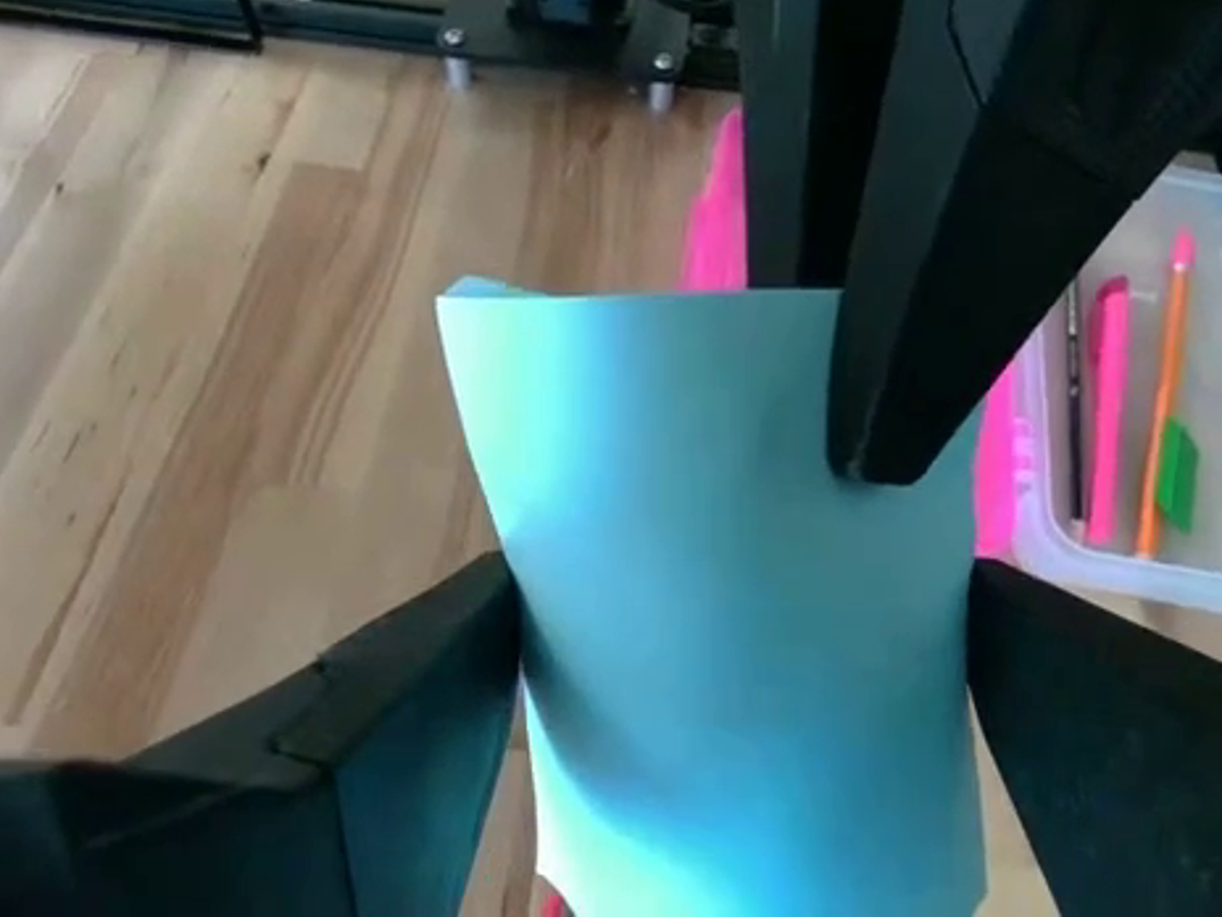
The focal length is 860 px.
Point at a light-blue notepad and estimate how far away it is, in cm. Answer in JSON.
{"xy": [746, 583], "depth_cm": 8.4}
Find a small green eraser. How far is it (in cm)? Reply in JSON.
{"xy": [1181, 457], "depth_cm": 36.1}
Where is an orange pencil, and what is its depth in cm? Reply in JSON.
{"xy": [1186, 241], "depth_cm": 42.5}
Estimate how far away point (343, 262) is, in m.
0.39
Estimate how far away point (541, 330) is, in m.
0.08
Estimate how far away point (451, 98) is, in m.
0.46
